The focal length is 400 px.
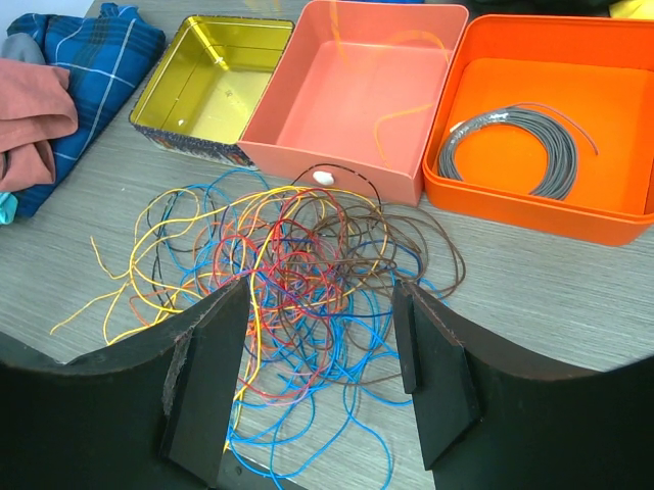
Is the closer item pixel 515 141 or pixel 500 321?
pixel 500 321

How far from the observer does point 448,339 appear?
90 millimetres

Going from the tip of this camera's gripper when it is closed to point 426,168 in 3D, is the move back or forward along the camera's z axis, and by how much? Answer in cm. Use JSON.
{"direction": "forward", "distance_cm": 19.3}

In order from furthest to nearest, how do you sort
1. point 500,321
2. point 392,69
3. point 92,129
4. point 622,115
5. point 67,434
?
point 92,129
point 392,69
point 622,115
point 500,321
point 67,434

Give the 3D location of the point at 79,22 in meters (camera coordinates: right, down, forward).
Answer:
(-0.374, -0.333, 0.594)

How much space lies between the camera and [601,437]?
4.4cm

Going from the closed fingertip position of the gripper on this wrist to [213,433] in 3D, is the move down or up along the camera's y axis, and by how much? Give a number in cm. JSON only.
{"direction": "down", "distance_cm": 3.2}

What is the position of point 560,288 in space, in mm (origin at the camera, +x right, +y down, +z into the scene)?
(196, 37, 335)

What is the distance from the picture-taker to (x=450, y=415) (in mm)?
87

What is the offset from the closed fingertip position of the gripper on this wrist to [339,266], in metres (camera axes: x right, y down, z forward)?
(0.014, 0.004, 0.239)

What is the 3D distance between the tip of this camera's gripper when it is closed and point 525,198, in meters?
0.235

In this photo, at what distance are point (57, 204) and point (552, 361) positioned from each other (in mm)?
623

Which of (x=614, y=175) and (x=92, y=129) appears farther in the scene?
(x=92, y=129)

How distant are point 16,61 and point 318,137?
41.5 centimetres

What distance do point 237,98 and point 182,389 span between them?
480 mm

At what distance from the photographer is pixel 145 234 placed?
47.8cm

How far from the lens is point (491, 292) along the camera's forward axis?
0.350 m

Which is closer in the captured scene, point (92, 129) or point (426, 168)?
point (426, 168)

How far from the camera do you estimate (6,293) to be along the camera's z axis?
1.673ft

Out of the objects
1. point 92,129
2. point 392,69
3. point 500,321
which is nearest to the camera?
point 500,321

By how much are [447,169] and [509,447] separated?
34.7cm

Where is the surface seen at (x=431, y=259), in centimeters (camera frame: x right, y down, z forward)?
(9.6, 1.4, 37.4)

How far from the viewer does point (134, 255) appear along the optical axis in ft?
1.548

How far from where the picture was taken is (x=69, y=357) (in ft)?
1.472

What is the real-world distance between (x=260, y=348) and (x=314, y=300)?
0.226 ft

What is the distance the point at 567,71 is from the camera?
0.396 m

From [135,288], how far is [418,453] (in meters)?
0.344
